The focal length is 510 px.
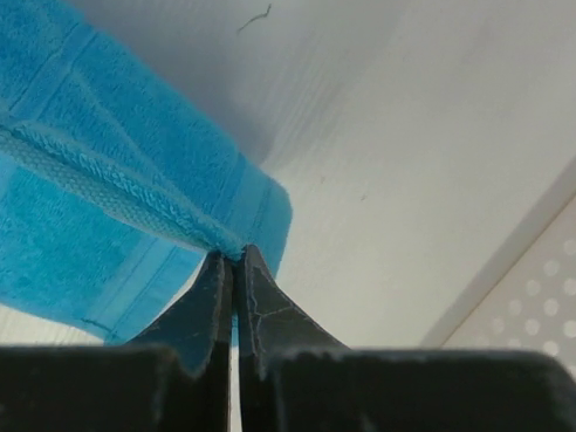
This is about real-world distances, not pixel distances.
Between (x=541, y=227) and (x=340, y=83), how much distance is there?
15.2 cm

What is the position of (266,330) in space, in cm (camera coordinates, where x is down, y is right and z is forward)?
(1.9, -0.4, 8.5)

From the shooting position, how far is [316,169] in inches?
9.68

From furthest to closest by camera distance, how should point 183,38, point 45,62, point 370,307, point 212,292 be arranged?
1. point 370,307
2. point 183,38
3. point 45,62
4. point 212,292

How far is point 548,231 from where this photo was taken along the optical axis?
292 millimetres

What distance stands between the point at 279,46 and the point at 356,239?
0.372 ft

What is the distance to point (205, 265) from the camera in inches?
4.87

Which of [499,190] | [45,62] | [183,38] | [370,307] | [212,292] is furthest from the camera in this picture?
[370,307]

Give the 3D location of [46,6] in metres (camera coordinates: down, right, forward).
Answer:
(-0.074, -0.086, 0.169)

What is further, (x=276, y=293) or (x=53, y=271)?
(x=53, y=271)

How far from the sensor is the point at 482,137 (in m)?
0.259

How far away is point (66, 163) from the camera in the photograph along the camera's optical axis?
141 millimetres

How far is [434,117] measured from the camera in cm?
24.7

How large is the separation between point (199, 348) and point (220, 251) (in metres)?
0.061

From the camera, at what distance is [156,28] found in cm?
19.3

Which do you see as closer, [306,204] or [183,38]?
[183,38]

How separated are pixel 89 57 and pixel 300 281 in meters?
0.162

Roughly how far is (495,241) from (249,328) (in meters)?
0.243

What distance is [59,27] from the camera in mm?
169

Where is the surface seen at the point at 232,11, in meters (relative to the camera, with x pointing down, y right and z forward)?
(-0.081, -0.022, 0.196)

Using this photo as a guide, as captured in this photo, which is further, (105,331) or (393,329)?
(393,329)

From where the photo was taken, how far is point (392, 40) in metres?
0.220

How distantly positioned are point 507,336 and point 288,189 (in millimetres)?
151
